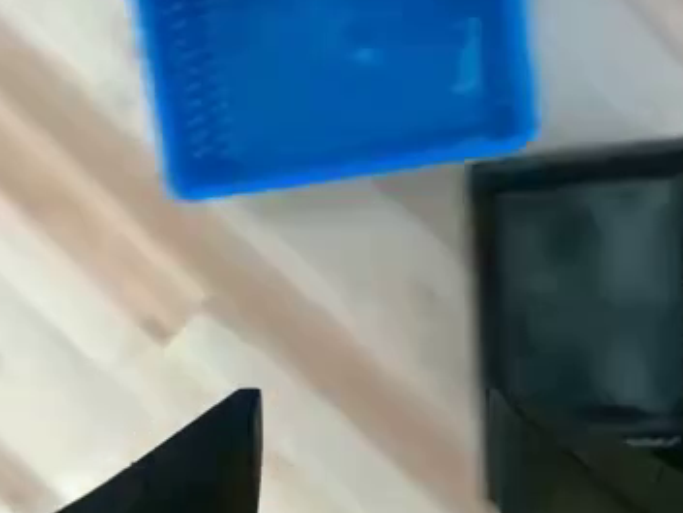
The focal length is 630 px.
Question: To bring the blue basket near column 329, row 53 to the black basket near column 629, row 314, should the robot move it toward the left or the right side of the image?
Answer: right

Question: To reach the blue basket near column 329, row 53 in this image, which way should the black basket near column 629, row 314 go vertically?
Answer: up

